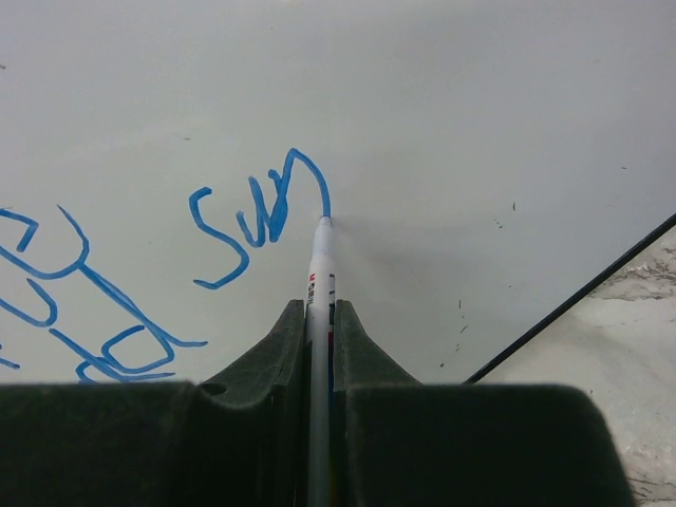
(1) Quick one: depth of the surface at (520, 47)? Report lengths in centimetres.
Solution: Around 15.9cm.
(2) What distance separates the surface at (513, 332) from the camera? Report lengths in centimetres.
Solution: That's 23.0cm.
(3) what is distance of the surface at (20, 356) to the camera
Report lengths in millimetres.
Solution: The camera is 200mm from the surface at (20, 356).
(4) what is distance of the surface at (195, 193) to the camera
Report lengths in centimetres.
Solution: Depth: 17.2cm.
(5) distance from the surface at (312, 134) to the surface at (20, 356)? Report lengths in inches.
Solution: They're about 7.0in apart.
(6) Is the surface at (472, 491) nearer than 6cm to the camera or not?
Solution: yes
